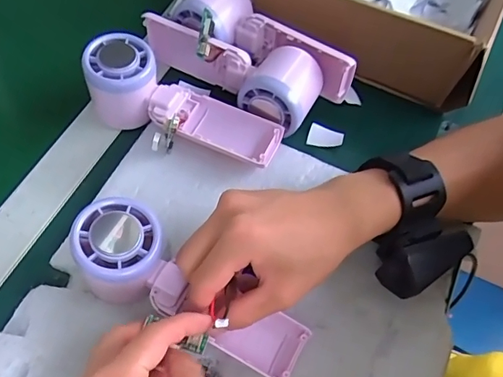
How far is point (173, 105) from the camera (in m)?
0.338
